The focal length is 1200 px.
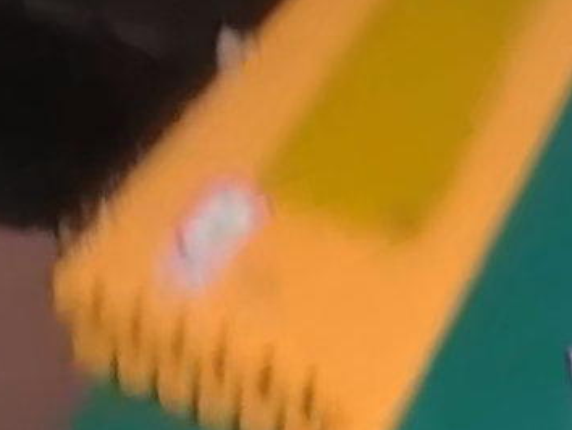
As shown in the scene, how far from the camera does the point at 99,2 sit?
74.4 centimetres

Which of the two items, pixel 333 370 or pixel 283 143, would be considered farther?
pixel 283 143

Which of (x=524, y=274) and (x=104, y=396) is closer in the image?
(x=104, y=396)

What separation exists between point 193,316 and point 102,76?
0.534 metres

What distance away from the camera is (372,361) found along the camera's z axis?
28.9 centimetres

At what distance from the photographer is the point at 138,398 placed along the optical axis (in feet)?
0.990

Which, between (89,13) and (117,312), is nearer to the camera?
(117,312)

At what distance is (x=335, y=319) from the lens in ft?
0.942

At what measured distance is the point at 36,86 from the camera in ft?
2.693

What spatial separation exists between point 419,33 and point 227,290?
0.382 feet

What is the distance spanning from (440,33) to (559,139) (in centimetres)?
6.1

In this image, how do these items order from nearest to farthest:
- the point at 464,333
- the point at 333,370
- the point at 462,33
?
the point at 333,370 < the point at 464,333 < the point at 462,33

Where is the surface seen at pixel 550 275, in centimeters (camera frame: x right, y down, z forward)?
(8.1, 1.8, 37.1)

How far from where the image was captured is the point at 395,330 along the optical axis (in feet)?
0.954

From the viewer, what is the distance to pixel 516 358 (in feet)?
1.120

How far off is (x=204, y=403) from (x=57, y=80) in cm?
55.3

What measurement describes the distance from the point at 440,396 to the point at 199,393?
0.065 metres

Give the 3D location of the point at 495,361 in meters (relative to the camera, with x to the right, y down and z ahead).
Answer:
(0.058, 0.040, 0.335)

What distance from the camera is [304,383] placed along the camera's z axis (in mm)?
285

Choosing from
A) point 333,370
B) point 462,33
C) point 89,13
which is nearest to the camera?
point 333,370

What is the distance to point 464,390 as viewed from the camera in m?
0.323

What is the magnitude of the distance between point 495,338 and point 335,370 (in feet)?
0.235

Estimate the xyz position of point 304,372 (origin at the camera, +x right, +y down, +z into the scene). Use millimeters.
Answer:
(4, 37, 285)
